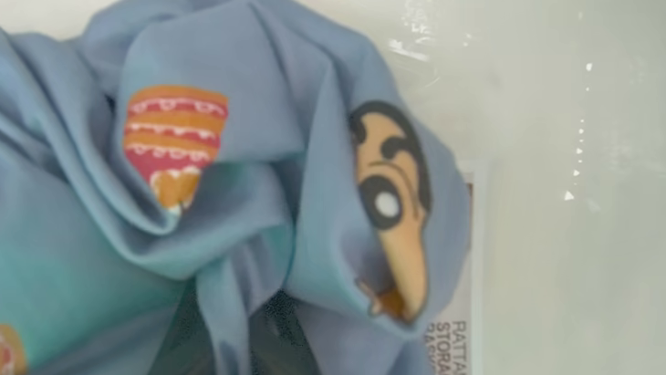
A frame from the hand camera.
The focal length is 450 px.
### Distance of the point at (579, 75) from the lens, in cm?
10.1 cm.

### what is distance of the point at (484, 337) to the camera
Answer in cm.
11.3 cm.

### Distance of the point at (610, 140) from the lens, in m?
0.104 m.

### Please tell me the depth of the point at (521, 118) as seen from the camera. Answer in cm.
10.3 cm.

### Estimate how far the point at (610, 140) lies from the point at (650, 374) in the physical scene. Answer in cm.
5.6 cm.

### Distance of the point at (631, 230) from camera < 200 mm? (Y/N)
Y.

